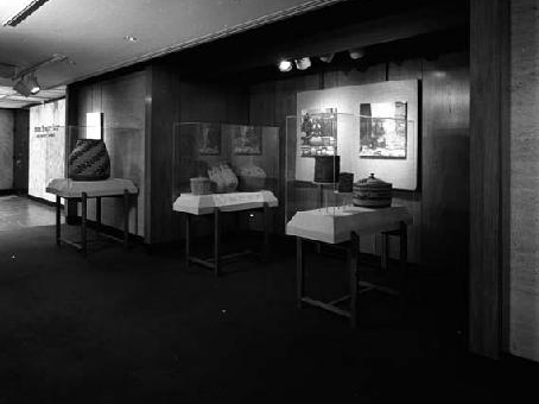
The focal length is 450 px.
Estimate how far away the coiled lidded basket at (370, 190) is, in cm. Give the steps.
Opposite edges: (353, 190), (392, 190)
Physical size ≈ 33.2 cm
Size in pixels = 392 - 353 = 39 px
Distance from the camera = focal length · physical size / size in pixels = 450 · 33.2 / 39 = 383.1 cm
